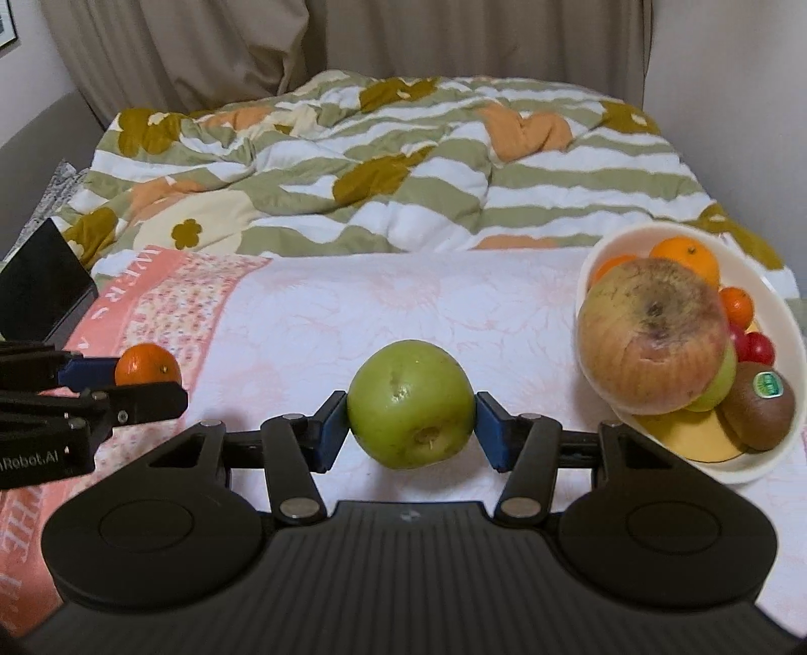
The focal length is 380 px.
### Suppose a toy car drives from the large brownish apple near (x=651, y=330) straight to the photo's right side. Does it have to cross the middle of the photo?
no

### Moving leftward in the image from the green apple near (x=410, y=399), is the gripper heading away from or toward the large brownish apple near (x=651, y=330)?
away from

